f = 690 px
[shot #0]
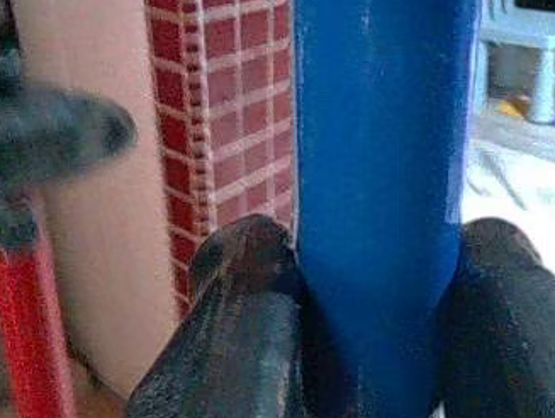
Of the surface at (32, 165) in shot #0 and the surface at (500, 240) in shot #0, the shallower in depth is the surface at (500, 240) in shot #0.
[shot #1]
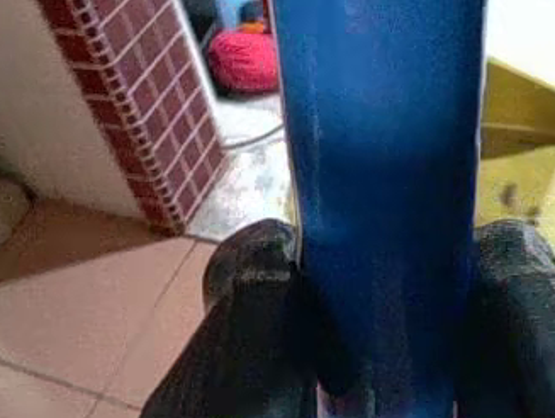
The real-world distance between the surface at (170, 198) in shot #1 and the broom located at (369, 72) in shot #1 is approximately 102.0 cm.
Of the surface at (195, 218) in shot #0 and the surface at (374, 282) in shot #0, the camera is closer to the surface at (374, 282) in shot #0.
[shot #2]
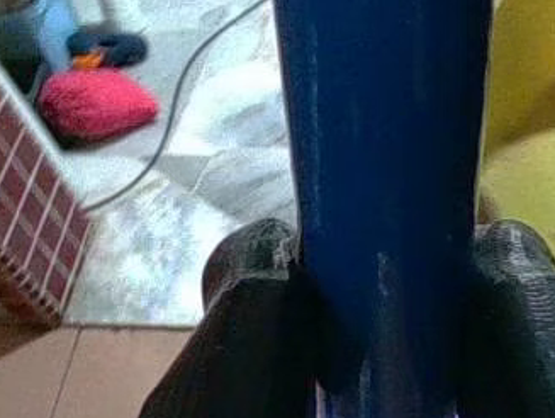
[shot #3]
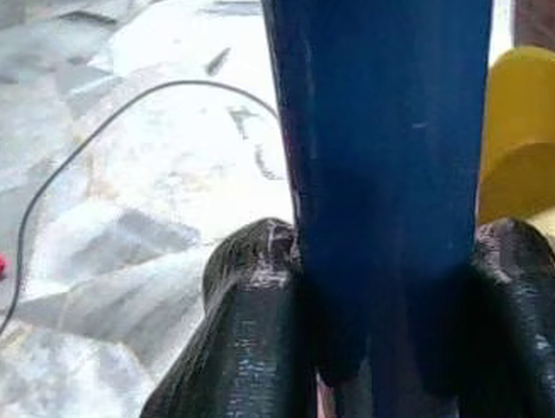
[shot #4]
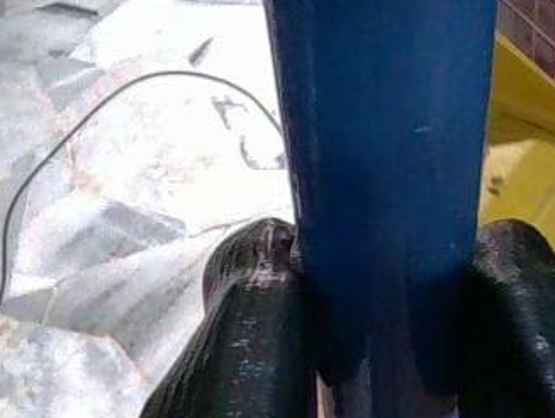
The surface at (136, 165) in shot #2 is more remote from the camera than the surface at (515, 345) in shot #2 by 108.7 cm.
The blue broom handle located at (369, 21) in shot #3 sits 6.2 cm from the camera.
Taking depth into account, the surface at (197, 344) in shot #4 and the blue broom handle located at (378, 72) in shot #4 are 3.3 cm apart.
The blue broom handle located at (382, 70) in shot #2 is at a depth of 6.3 cm.
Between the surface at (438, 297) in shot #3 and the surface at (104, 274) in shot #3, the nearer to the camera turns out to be the surface at (438, 297) in shot #3.
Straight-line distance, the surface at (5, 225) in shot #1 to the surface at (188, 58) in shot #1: 44.0 cm.
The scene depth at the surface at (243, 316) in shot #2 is 7.2 cm.
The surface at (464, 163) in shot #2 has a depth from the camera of 7.0 cm.
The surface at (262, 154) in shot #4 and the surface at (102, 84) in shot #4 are 51.0 cm apart.
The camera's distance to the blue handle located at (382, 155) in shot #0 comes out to 7.1 cm.
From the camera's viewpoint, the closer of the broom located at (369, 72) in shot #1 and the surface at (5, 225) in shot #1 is the broom located at (369, 72) in shot #1.
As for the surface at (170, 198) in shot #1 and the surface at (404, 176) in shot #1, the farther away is the surface at (170, 198) in shot #1.
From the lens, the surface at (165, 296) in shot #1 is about 104.3 cm away.
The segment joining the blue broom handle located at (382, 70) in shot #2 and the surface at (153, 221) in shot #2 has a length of 102.7 cm.
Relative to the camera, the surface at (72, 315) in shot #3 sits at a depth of 114.3 cm.
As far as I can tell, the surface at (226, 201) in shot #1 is 115.1 cm from the camera.
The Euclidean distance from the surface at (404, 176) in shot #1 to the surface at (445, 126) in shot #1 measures 0.6 cm.
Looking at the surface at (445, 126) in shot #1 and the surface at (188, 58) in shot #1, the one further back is the surface at (188, 58) in shot #1.
